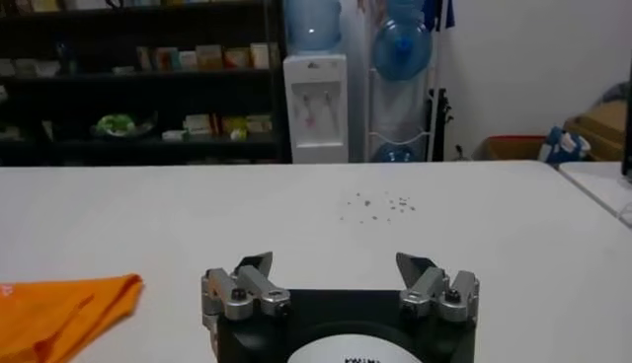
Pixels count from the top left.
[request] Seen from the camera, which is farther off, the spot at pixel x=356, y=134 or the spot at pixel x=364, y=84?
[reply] the spot at pixel x=356, y=134
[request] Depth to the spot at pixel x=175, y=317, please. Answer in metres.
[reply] ~0.33 m
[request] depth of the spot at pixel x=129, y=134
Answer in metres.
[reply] ~1.82 m
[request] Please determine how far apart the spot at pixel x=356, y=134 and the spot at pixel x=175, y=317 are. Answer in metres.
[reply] ~1.78 m
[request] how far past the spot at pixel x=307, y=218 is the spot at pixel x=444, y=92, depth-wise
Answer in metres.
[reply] ~1.26 m
